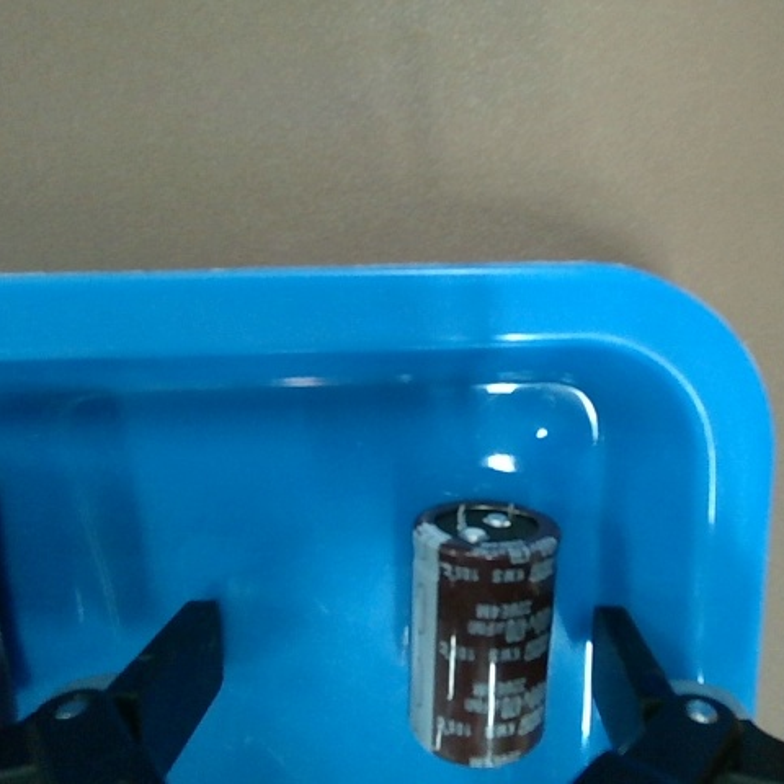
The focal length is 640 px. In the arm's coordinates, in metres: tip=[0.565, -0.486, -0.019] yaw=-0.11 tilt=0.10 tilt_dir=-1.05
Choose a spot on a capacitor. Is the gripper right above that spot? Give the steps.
Capacitor: pixel (487, 634)
Spot straight below the gripper: (407, 638)
Error right in the image ≈ 0.016 m
Error up in the image ≈ 0.025 m
Image right, in the arm's axes = (cos(yaw), sin(yaw)) = (cos(-0.11), sin(-0.11)) = (0.994, -0.110)
Image up, in the arm's axes = (-sin(yaw), cos(yaw)) = (0.110, 0.994)
Move = error right × image right + error up × image up = 0.016 × (0.994, -0.110) + 0.025 × (0.110, 0.994) = (0.019, 0.023) m
Goal = tip + move = (0.565, -0.486) + (0.019, 0.023) = (0.584, -0.463) m
Length of the move = √(0.019² + 0.023²) = 0.030 m
Lined up (within 0.02 m)? 0.030 ≥ 0.02, so no
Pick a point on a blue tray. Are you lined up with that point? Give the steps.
Blue tray: pixel (704, 425)
Spot straight below the gripper: (407, 638)
Error right in the image ≈ 0.054 m
Error up in the image ≈ 0.064 m
Image right, in the arm's axes = (cos(yaw), sin(yaw)) = (cos(-0.11), sin(-0.11)) = (0.994, -0.110)
Image up, in the arm's axes = (-sin(yaw), cos(yaw)) = (0.110, 0.994)
Move = error right × image right + error up × image up = 0.054 × (0.994, -0.110) + 0.064 × (0.110, 0.994) = (0.061, 0.058) m
Goal = tip + move = (0.565, -0.486) + (0.061, 0.058) = (0.626, -0.428) m
Length of the move = √(0.061² + 0.058²) = 0.084 m
Lined up (within 0.02 m)? 0.084 ≥ 0.02, so no
